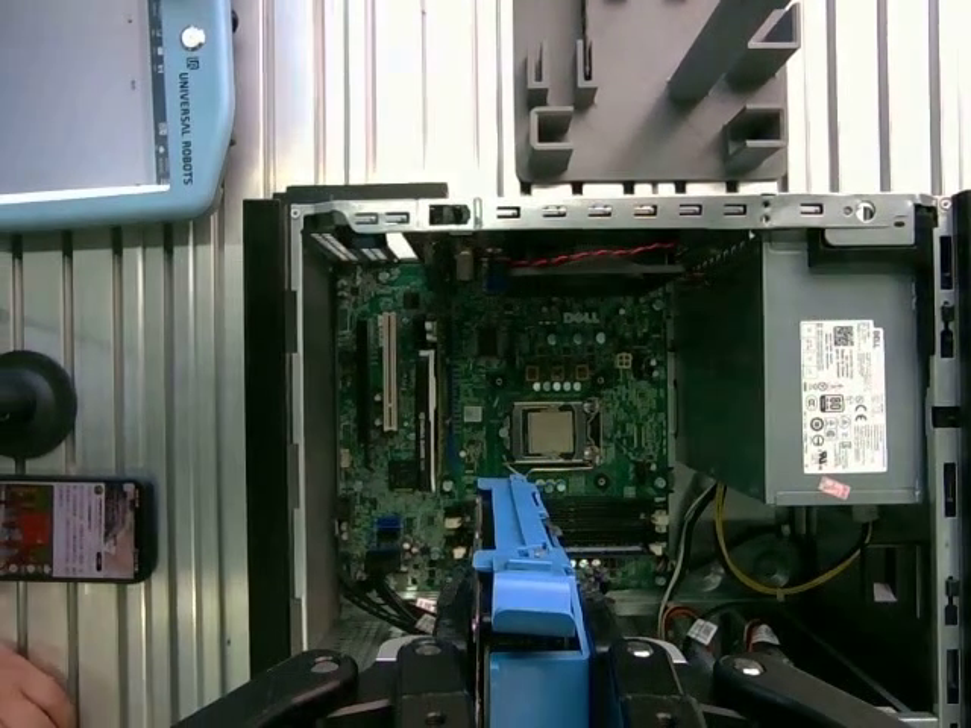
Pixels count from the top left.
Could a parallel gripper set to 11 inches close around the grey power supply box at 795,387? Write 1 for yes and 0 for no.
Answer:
1
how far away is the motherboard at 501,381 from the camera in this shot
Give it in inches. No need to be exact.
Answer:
17 inches
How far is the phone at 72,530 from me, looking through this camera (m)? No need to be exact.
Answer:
0.45 metres
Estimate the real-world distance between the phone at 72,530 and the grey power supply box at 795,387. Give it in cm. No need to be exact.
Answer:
51 centimetres
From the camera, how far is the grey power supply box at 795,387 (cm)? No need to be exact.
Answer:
30 centimetres
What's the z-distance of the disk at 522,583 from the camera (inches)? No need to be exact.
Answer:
5 inches
